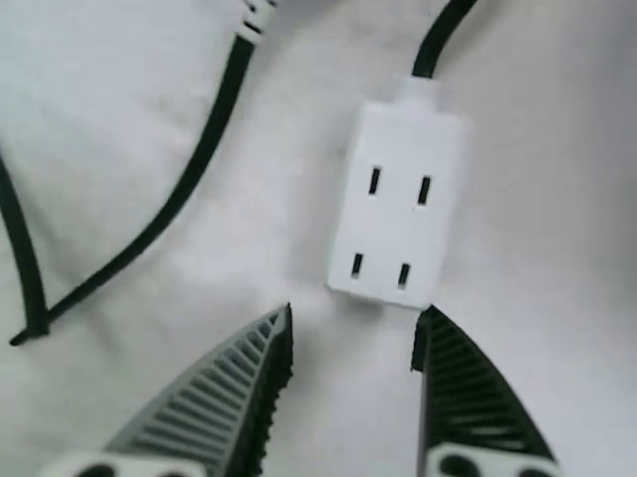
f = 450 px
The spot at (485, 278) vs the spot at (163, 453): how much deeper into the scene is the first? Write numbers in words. Six centimetres
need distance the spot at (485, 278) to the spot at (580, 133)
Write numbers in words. Five centimetres
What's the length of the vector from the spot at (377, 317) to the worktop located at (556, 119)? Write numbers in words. Eight centimetres
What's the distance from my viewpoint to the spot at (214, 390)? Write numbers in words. Nine centimetres
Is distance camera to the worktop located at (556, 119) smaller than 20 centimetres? Yes
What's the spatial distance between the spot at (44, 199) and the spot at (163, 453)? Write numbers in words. Ten centimetres
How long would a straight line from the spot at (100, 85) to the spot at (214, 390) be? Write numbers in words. Nine centimetres
